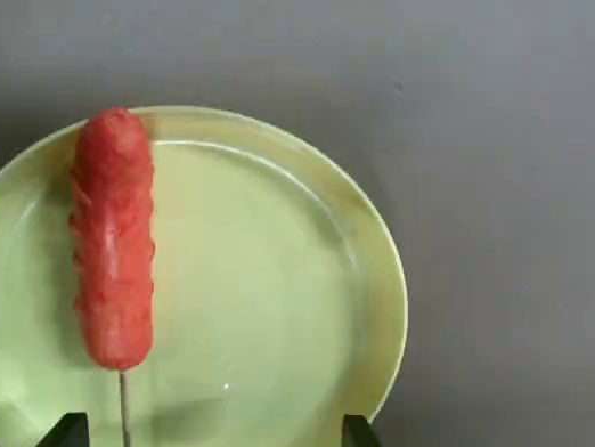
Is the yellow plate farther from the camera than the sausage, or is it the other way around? The yellow plate.
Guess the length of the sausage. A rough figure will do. 8cm.
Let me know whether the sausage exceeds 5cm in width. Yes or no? No.
